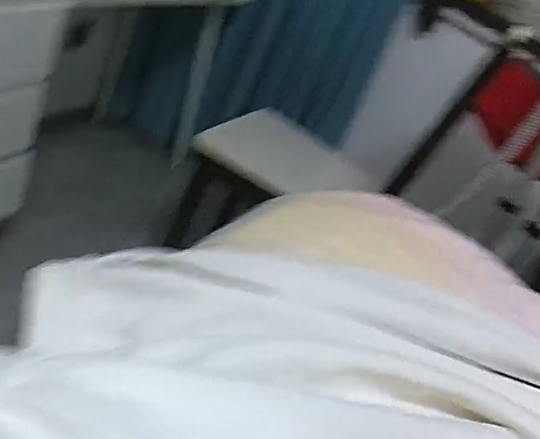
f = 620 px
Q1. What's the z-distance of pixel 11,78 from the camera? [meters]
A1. 1.171 m

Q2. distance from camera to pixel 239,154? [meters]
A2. 1.431 m

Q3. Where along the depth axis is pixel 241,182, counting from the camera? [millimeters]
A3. 1402 mm

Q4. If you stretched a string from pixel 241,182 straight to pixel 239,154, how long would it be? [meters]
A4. 0.073 m

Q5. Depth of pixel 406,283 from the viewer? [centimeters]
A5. 65.5 cm

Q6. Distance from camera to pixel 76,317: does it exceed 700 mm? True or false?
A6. false

